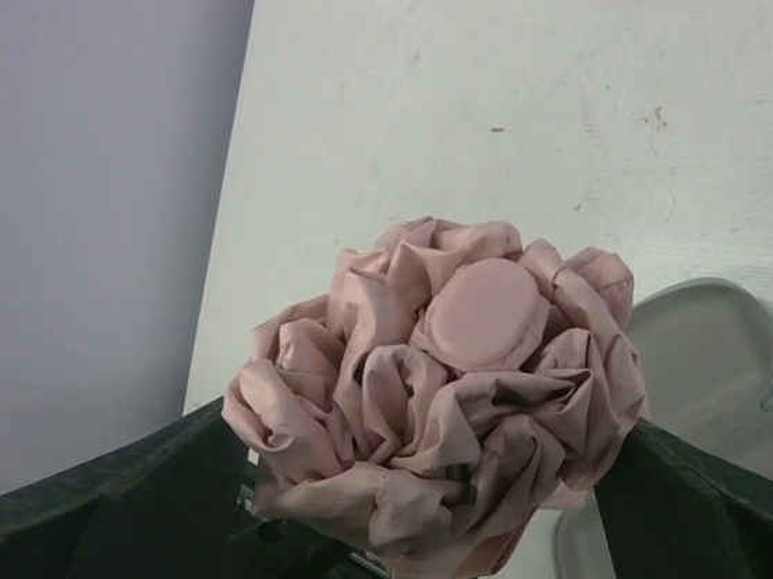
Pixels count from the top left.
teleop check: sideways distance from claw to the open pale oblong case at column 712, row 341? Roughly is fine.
Right by 170 mm.

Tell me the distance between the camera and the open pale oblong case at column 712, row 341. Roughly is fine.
355 mm.

